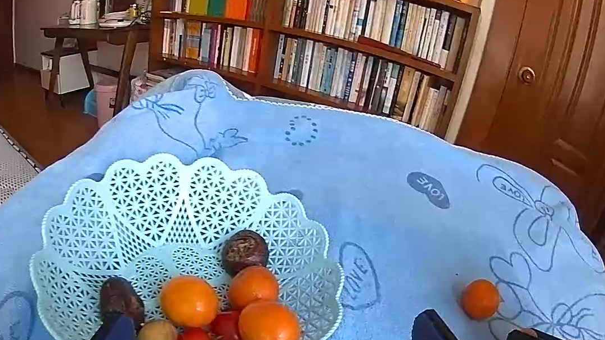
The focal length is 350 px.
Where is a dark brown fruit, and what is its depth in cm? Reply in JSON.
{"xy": [244, 248], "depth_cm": 27.6}
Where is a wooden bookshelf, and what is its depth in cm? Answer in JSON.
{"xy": [260, 84], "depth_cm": 149.5}
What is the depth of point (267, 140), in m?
0.486
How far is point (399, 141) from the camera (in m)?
0.529
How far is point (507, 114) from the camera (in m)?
1.120
